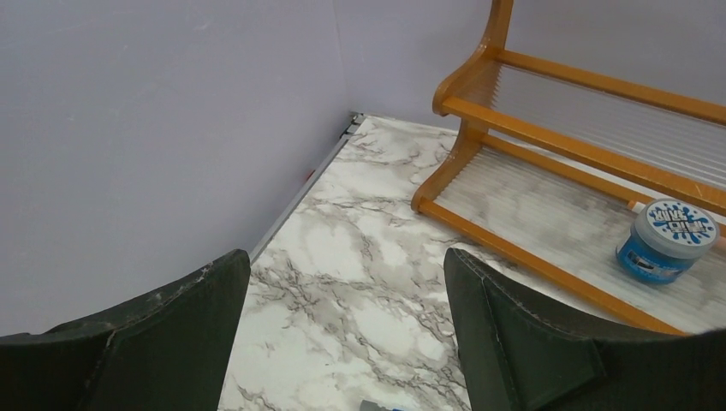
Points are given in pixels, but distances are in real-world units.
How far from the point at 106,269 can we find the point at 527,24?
0.546 metres

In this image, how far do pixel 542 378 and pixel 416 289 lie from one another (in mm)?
373

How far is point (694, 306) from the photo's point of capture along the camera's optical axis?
0.394 metres

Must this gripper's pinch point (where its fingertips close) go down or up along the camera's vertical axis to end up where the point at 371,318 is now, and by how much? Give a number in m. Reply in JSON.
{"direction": "down", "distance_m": 0.105}

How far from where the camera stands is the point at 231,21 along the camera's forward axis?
40.4 centimetres

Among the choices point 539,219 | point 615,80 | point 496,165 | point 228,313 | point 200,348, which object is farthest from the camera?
point 496,165

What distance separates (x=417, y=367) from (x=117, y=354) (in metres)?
0.357

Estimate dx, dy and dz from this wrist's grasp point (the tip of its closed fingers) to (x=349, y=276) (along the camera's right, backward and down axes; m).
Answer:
(-0.013, -0.311, 0.064)

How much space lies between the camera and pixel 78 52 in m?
0.284

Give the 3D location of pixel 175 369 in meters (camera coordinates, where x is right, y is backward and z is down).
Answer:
(-0.046, -0.088, 0.038)

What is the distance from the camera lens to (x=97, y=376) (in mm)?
62

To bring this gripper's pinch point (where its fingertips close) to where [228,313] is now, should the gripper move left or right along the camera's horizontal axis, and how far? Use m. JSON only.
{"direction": "left", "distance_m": 0.039}

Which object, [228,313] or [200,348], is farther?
[228,313]

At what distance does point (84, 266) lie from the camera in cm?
33.1

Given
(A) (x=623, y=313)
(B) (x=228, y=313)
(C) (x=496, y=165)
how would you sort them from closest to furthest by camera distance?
(B) (x=228, y=313)
(A) (x=623, y=313)
(C) (x=496, y=165)

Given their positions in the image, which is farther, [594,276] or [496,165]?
[496,165]

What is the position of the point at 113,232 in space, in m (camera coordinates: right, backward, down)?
(-0.239, -0.347, 0.021)

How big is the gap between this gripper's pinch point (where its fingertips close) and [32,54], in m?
0.284

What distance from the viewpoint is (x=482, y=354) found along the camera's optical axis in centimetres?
10.6

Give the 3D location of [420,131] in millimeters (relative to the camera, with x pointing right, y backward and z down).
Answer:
(93, -633, -134)

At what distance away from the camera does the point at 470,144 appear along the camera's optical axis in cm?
53.8

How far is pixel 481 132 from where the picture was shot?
1.826ft

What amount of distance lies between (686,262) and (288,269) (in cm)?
43.4

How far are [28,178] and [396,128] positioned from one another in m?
0.494

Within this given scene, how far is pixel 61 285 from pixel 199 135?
190mm

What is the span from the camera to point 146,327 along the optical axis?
7.6 centimetres
